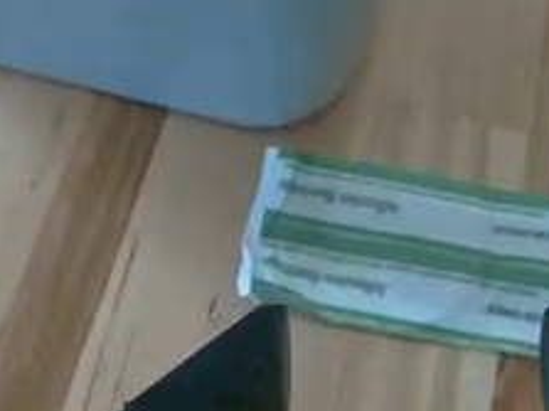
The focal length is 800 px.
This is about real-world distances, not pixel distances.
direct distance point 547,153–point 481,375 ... 0.060 m.
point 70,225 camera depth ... 0.184 m.
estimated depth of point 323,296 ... 0.178 m.
